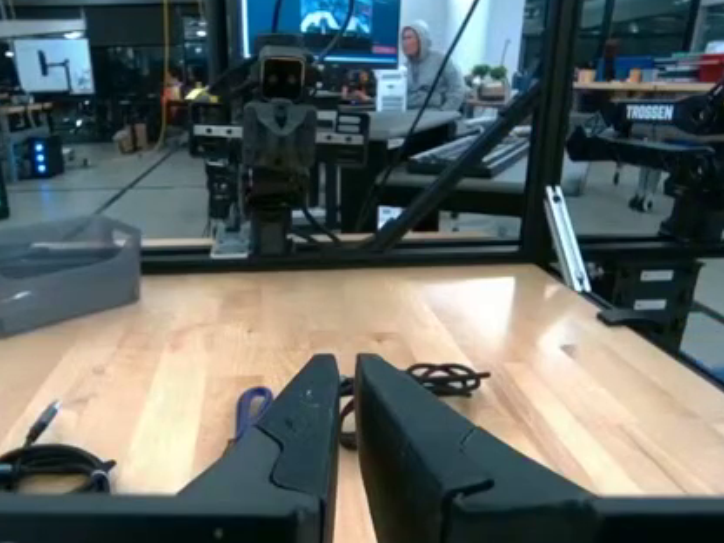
(1) How do pixel column 608, row 190 and pixel column 209, row 348 compare, which is closer to the camera? Tell me briefly.
Solution: Going with pixel column 209, row 348.
(2) What's the z-distance of pixel column 9, row 28 from the camera in inches? Answer in a sentence.
Solution: Its depth is about 190.2 in.
(3) Give me the depth of pixel column 503, row 449. In inches, please. Answer in a sentence.
Solution: It's roughly 2.7 in from the lens.
(4) What's the straight distance from pixel column 9, row 28 over to pixel column 503, row 449 in inches? Tell me briefly.
Solution: Looks like 243.7 in.
(5) How far back from the lens is pixel column 115, row 136 in inches? Tell me briefly.
Solution: Close to 217.9 in.
(6) Tell me how far into the scene pixel column 561, row 277 sits, measured from the camera. In inches, please. Tell me briefly.
Solution: Estimated at 29.5 in.
(7) Pixel column 115, row 136 to pixel column 209, row 348, how far in inches? Tell me briefly.
Solution: About 225.7 in apart.
(8) I want to know how far pixel column 512, row 254 is from the camera. In inches, please. Tell me briefly.
Solution: Somewhere near 31.6 in.
